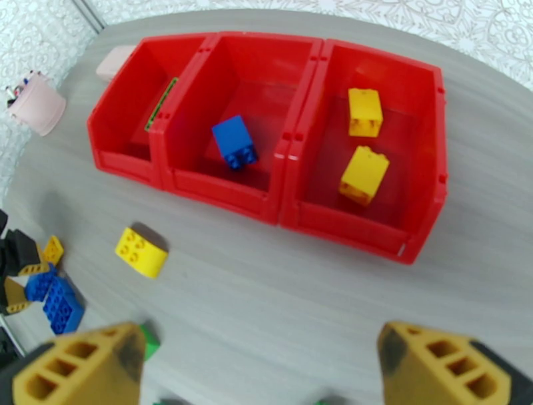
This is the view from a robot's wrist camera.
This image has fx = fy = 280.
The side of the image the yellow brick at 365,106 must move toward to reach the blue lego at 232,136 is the left.
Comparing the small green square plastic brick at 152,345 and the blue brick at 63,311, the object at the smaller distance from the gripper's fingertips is the small green square plastic brick.
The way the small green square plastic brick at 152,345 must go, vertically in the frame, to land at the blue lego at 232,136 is up.
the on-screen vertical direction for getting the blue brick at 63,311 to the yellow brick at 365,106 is up
